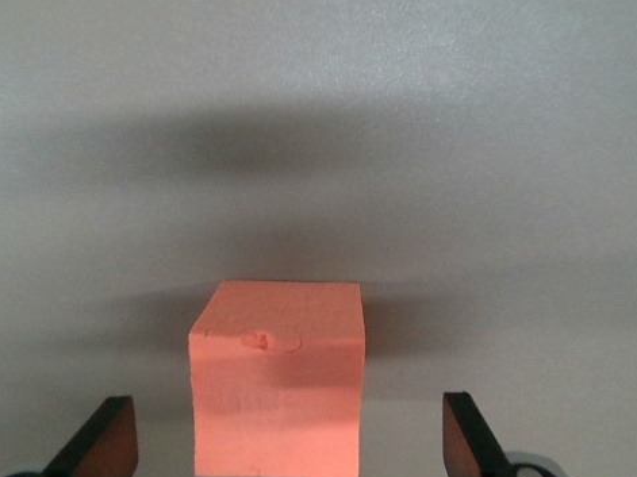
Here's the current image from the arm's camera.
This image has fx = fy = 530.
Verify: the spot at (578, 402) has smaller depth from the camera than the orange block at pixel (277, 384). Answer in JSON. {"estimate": false}
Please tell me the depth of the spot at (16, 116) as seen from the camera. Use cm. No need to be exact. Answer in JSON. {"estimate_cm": 22}
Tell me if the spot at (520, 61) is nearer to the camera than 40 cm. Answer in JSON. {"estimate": true}
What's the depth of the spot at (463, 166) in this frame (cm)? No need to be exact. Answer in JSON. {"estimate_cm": 22}
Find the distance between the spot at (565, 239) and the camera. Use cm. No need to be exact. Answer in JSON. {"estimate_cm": 22}
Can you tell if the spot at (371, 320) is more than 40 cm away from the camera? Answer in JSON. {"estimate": false}
